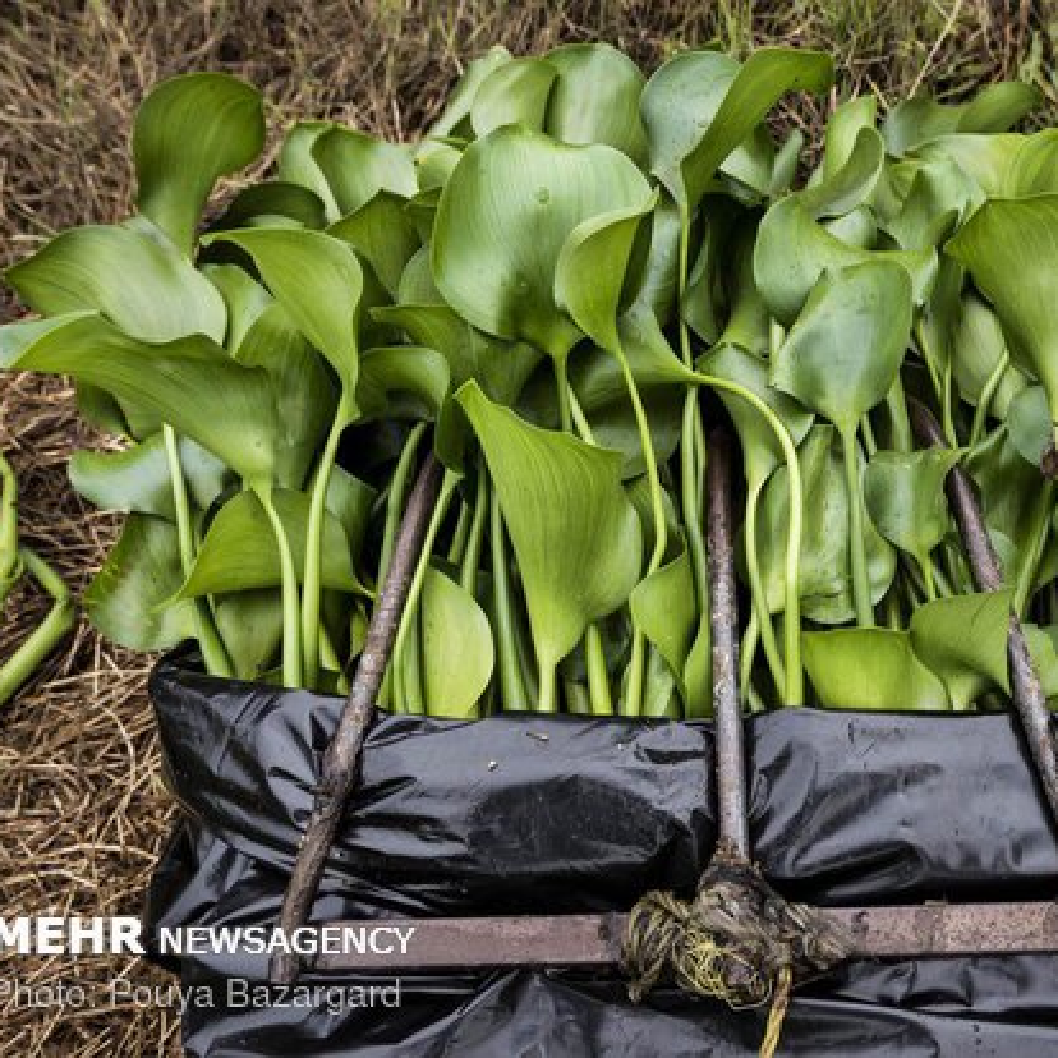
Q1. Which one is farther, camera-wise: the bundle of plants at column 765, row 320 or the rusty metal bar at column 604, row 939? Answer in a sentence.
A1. Checking the bundle of plants at column 765, row 320 against the rusty metal bar at column 604, row 939, the farther from the camera turns out to be the bundle of plants.

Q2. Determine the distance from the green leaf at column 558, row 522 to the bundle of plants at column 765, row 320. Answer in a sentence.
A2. The distance of the green leaf at column 558, row 522 from the bundle of plants at column 765, row 320 is about 192 mm.

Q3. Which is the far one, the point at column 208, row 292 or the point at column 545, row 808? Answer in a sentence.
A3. Given the point at column 208, row 292 and the point at column 545, row 808, the farther one from the lens is the point at column 208, row 292.

